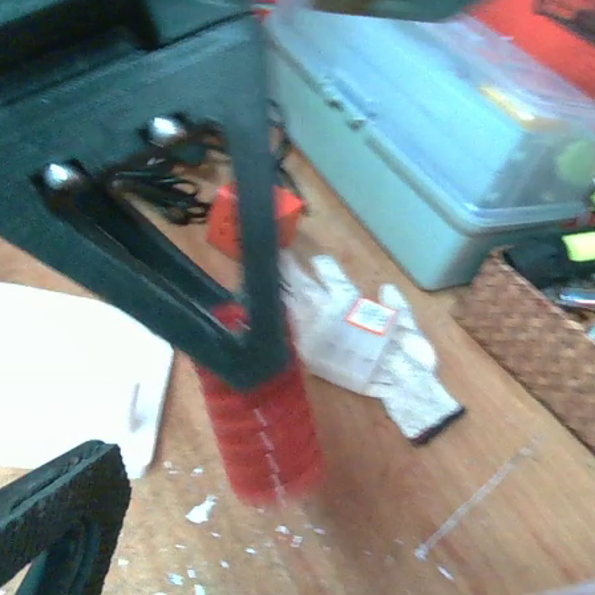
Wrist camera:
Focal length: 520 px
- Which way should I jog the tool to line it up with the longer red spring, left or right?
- left
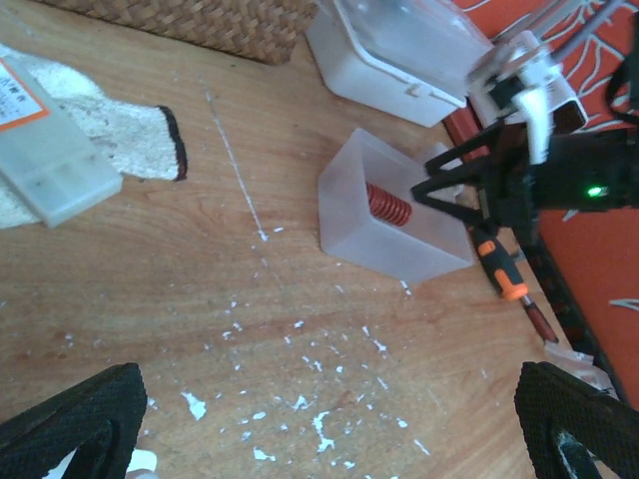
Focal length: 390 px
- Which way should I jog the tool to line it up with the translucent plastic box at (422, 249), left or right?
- right
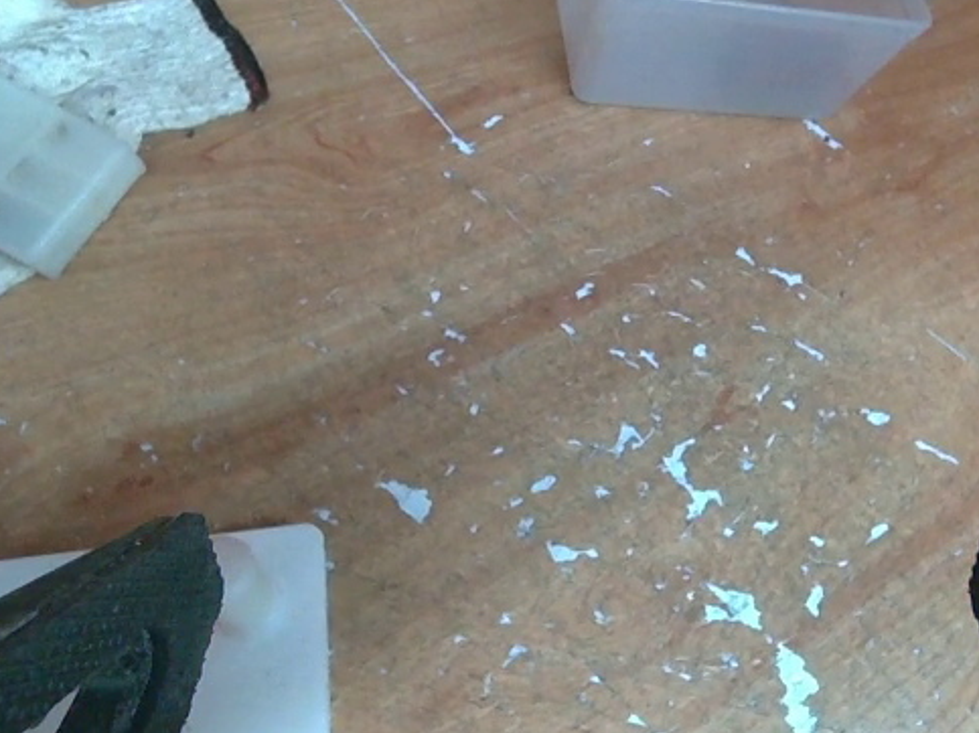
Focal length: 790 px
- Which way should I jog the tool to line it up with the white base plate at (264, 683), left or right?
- left
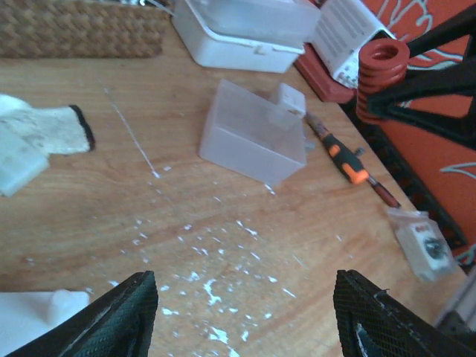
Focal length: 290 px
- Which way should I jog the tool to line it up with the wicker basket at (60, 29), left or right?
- left
